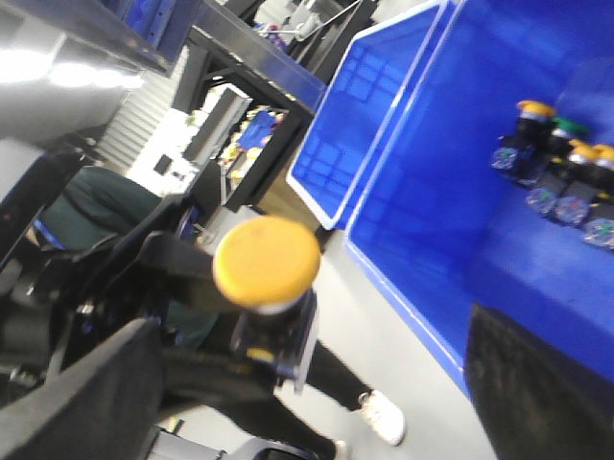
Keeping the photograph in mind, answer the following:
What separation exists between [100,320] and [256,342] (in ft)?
0.26

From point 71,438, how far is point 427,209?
0.51m

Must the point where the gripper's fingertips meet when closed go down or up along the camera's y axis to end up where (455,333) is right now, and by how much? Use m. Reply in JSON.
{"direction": "down", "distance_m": 0.050}

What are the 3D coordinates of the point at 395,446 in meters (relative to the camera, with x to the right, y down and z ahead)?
(0.322, 0.798, 1.672)

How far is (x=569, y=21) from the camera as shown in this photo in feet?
1.56

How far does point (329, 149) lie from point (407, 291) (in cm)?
64.2

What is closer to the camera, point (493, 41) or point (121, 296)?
point (121, 296)

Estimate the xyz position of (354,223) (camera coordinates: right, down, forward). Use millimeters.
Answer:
(58, 5, 541)

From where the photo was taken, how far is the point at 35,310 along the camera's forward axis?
0.21 m

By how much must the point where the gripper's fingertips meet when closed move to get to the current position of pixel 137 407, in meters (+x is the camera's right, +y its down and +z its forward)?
(-0.038, 0.008, -0.015)

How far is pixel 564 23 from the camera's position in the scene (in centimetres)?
48.3

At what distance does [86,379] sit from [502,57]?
0.55 m

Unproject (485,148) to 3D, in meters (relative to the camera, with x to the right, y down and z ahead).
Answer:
(0.211, -0.082, 0.550)

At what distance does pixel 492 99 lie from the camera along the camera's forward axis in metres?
0.54

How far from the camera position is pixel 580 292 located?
1.390ft

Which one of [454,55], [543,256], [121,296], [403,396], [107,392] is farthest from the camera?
[403,396]

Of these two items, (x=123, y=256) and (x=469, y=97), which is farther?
(x=469, y=97)

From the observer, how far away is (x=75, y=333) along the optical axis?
0.681ft

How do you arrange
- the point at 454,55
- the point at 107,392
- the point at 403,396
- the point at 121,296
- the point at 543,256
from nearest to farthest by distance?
the point at 107,392 → the point at 121,296 → the point at 543,256 → the point at 454,55 → the point at 403,396

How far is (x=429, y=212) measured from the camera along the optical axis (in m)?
0.56

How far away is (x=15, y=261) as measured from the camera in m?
0.23

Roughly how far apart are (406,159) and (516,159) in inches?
4.45

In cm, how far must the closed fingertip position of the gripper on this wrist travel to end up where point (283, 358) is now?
7.7

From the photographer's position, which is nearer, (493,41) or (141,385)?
(141,385)

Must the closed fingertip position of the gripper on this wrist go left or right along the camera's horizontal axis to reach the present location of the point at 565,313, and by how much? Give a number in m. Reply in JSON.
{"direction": "right", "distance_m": 0.233}

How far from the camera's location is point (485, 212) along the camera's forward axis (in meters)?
0.57
